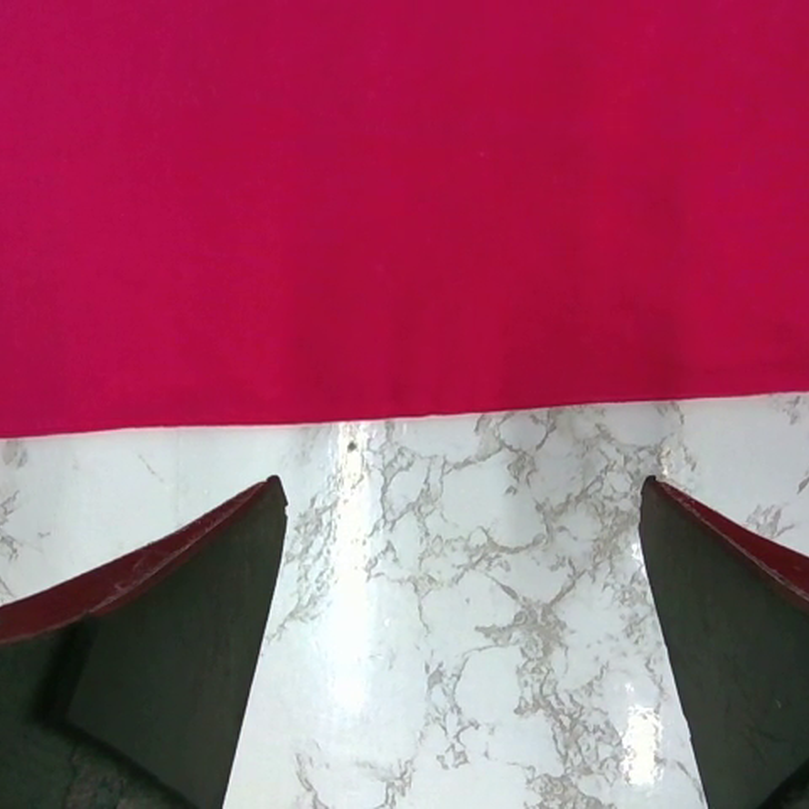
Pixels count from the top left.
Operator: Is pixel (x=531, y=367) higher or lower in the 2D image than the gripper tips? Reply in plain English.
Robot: Pixel (x=531, y=367) is higher in the 2D image.
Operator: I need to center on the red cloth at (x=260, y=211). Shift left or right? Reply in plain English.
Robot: Measured against the claw, the red cloth at (x=260, y=211) lies left.
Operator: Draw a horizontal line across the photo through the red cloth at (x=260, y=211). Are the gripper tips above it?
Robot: No.
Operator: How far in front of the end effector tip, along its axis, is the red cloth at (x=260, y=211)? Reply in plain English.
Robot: Ignoring sideways offset, the red cloth at (x=260, y=211) is ahead of the fingertips along the approach axis by 15.1 cm.
